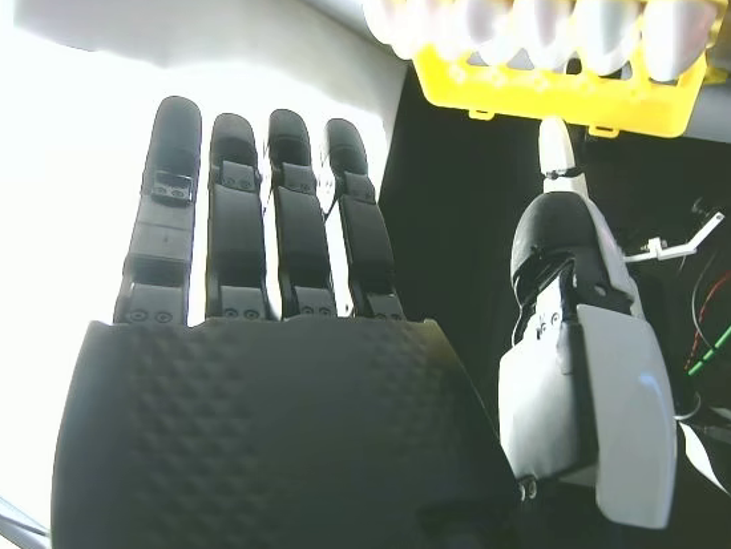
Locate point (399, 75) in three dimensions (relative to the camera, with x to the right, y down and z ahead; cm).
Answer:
(5.1, -29.7, 63.9)

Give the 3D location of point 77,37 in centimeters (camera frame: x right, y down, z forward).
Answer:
(-23.8, -19.6, 35.5)

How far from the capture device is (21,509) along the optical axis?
1.169 ft

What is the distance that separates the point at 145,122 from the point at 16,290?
18.3 centimetres

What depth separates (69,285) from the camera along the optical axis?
0.374m

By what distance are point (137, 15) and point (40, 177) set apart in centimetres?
16.8

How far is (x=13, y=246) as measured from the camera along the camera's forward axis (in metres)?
0.345

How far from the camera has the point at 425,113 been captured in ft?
2.296

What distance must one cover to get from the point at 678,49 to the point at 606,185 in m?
0.573

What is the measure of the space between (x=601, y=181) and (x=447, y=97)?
1.514ft

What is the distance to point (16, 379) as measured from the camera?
0.352m

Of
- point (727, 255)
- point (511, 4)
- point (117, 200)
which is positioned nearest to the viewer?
point (511, 4)

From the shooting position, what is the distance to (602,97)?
0.400 metres

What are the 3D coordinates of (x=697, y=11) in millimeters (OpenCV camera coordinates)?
(200, -160, 238)

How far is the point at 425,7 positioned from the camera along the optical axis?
0.325 meters

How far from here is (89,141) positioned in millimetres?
373

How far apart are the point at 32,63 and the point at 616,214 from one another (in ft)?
2.804

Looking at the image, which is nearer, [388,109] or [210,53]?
[210,53]

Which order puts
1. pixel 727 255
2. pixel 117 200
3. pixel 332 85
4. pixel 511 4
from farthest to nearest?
1. pixel 727 255
2. pixel 332 85
3. pixel 117 200
4. pixel 511 4

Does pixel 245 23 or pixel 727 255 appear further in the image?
pixel 727 255

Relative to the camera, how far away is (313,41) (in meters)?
0.523

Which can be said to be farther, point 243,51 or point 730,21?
point 243,51

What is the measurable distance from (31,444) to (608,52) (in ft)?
1.810
